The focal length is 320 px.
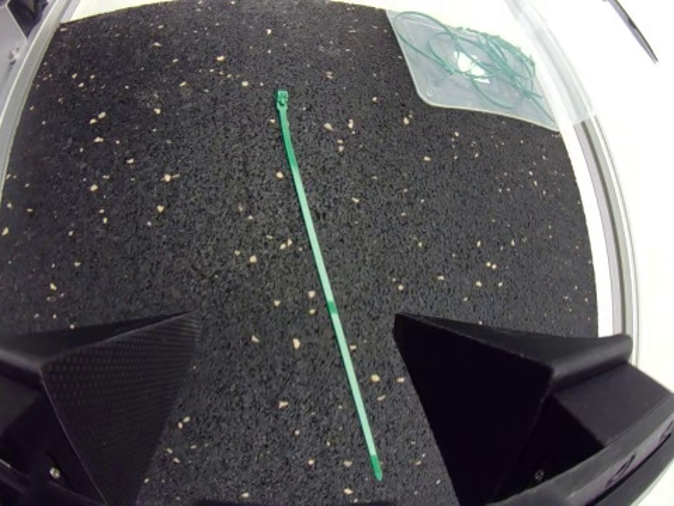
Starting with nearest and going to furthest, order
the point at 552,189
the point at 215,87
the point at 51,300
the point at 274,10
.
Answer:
1. the point at 51,300
2. the point at 215,87
3. the point at 274,10
4. the point at 552,189

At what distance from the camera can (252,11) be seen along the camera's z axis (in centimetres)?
22.7

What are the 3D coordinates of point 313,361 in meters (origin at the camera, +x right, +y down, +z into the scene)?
(-0.014, 0.069, 0.194)

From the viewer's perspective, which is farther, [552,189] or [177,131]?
[552,189]

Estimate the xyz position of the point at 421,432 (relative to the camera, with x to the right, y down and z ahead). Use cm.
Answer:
(6.6, 13.3, 20.6)

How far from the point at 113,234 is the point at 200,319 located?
0.082m

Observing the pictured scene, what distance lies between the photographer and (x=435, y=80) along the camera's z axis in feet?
0.855

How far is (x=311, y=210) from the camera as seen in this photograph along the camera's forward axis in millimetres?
209

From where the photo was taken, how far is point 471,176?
0.830 feet

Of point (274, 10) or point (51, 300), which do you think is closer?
point (51, 300)

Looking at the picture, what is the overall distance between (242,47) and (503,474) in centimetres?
29.8

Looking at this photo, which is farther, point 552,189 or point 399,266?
point 552,189

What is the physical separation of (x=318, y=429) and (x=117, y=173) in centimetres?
22.0

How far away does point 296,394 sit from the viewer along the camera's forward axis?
0.615 ft

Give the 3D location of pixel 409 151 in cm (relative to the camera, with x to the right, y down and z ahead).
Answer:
(5.8, -7.9, 23.9)

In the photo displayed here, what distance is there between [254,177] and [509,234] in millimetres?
217

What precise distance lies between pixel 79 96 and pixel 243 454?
0.985 ft

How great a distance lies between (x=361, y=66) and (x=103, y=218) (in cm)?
23.8

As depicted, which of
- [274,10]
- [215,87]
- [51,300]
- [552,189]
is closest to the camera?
[51,300]

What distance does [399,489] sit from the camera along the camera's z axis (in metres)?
0.194

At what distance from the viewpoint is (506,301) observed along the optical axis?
243mm

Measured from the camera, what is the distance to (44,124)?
0.161 metres

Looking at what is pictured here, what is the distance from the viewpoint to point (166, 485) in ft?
0.497
